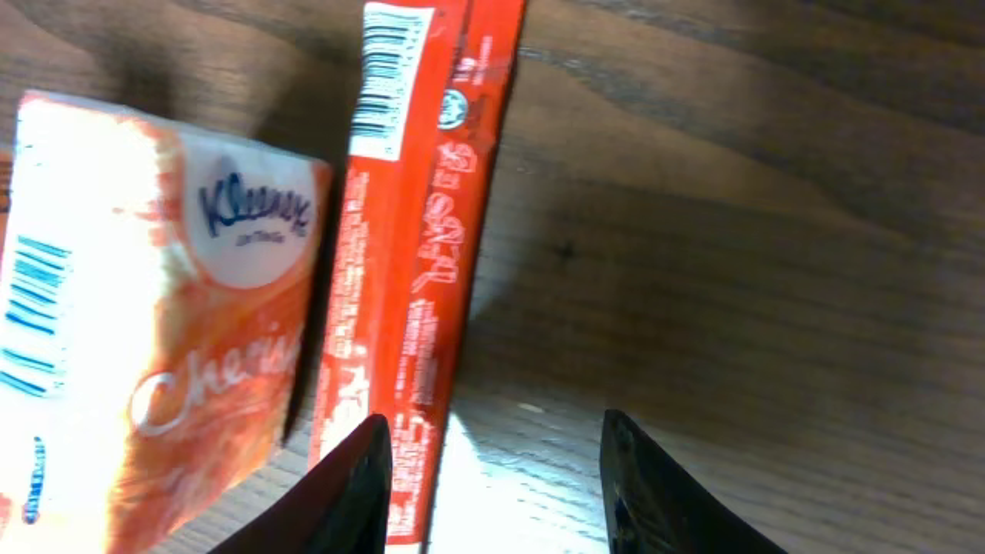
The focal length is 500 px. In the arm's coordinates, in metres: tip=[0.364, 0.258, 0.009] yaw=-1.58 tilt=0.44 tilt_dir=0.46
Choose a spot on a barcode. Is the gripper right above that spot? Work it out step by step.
Barcode: pixel (33, 345)
Where the gripper would land: (503, 426)
Gap right in the picture ≈ -0.060 m
Gap up in the picture ≈ 0.024 m
Picture right, in the arm's axes = (cos(yaw), sin(yaw)) = (cos(-1.58), sin(-1.58)) = (-0.009, -1.000)
Picture up, in the arm's axes = (-sin(yaw), cos(yaw)) = (1.000, -0.009)
Move = gap right × picture right + gap up × picture up = -0.060 × (-0.009, -1.000) + 0.024 × (1.000, -0.009) = (0.025, 0.060) m
New position = tip + move = (0.364, 0.258) + (0.025, 0.060) = (0.389, 0.318) m
Distance to move = √(0.025² + 0.060²) = 0.065 m
Lined up (within 0.02 m)? 0.065 ≥ 0.02, so no
